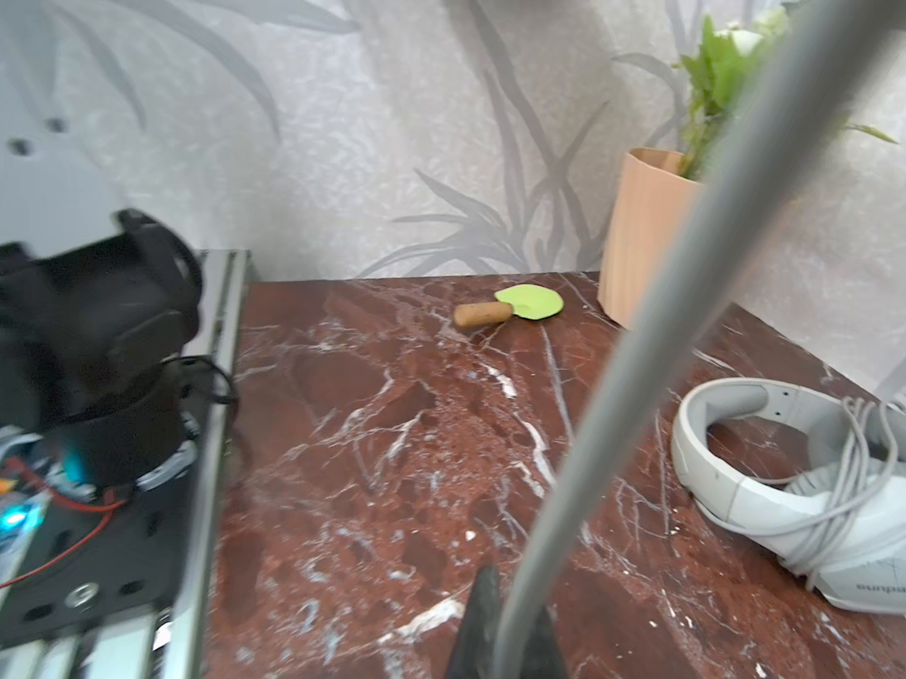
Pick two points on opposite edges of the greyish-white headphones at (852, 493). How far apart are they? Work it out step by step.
Real size ≈ 14.7 cm
Edges: (831, 603), (871, 402)
Size in pixels = √((871 − 831)² + (603 − 402)²) = 205 px
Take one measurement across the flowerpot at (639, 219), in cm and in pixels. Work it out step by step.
Real size ≈ 21.2 cm
Edges: (597, 296), (676, 152)
Size in pixels = √((676 − 597)² + (296 − 152)²) = 164 px
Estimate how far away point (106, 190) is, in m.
0.190
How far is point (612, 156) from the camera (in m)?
0.646
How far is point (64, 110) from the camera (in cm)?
39.2
